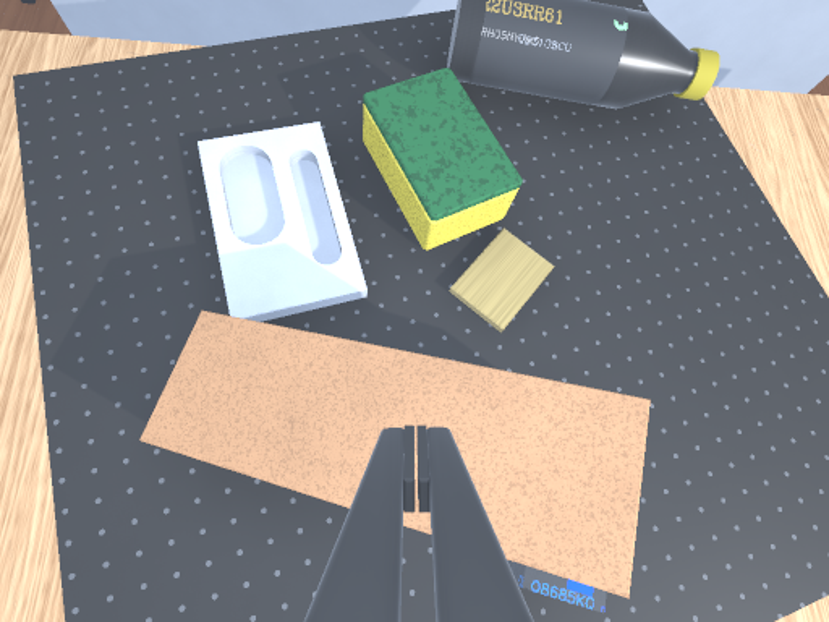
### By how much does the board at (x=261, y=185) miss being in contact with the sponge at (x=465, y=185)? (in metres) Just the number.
0.024

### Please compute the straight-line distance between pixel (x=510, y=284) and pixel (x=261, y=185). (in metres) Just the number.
0.158

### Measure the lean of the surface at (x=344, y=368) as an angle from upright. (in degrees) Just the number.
70

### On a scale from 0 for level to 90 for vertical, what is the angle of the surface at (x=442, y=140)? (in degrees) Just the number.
0

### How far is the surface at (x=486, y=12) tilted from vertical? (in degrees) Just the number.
65

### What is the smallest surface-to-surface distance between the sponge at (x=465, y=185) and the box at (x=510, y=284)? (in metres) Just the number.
0.007

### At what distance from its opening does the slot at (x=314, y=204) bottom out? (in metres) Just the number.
0.010

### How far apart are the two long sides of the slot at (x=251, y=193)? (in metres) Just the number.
0.030

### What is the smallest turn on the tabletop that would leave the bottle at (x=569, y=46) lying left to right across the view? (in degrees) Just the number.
7

